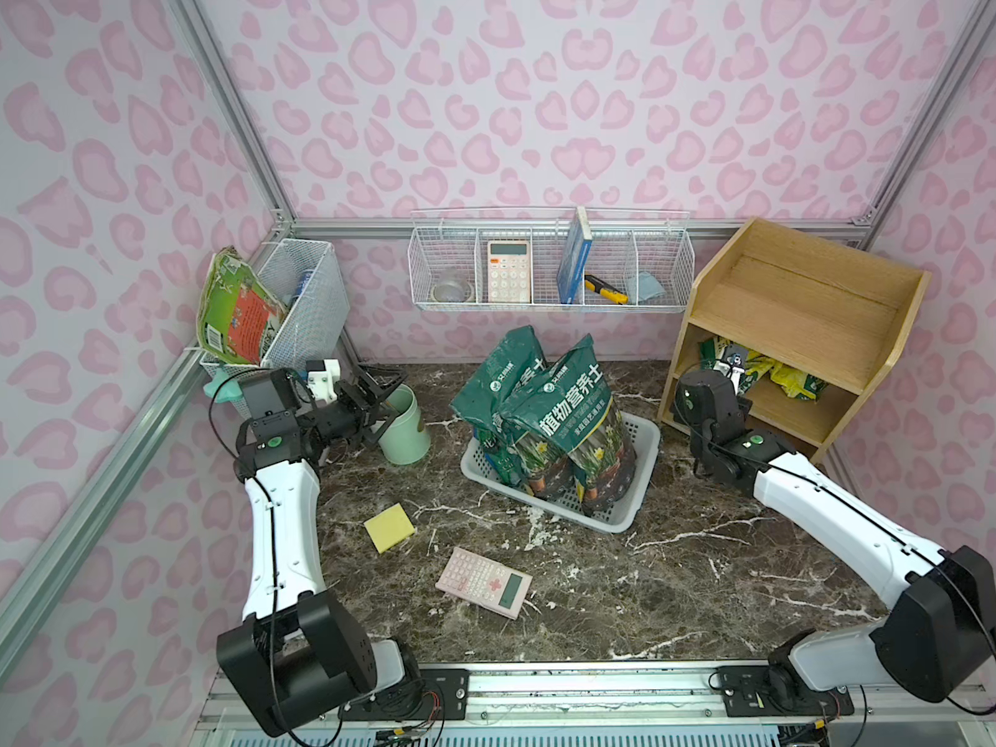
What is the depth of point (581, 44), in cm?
75.5
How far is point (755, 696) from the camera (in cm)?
74.0
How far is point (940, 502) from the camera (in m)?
0.84
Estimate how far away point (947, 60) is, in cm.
76.2
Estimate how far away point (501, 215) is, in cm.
97.1
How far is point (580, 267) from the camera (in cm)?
88.8
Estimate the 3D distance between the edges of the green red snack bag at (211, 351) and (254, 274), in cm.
16.3
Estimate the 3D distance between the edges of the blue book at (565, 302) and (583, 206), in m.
0.18
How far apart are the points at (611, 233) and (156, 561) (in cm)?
94.7
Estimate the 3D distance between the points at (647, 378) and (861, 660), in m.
0.76
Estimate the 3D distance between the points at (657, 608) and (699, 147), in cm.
85.6
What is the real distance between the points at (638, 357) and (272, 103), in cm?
93.3
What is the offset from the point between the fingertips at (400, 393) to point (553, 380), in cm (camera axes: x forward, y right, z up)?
7.4, 25.1, 2.5
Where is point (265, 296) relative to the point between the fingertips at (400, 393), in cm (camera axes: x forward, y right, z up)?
5.1, -25.3, 17.1
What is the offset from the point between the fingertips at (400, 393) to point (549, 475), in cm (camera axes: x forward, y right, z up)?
11.9, 24.3, -15.4
